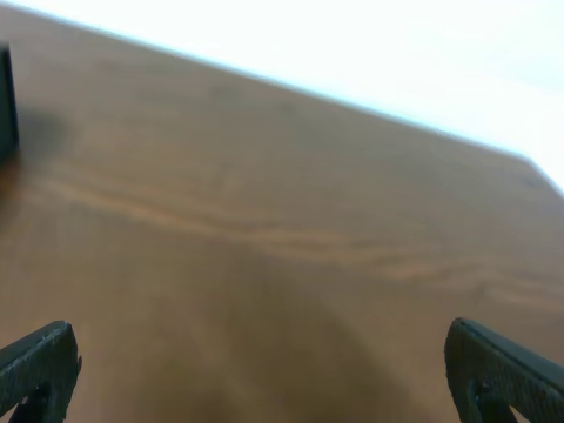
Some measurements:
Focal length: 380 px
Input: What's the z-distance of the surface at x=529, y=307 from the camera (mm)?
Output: I'd say 368 mm.
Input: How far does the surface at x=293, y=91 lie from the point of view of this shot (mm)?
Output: Roughly 568 mm from the viewpoint.
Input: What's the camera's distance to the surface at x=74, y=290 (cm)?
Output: The surface at x=74, y=290 sits about 22.3 cm away.
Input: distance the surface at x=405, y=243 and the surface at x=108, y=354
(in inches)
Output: Close to 11.0 in.
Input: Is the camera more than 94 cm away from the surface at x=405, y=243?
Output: no
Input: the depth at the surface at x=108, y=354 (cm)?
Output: 20.4 cm from the camera.
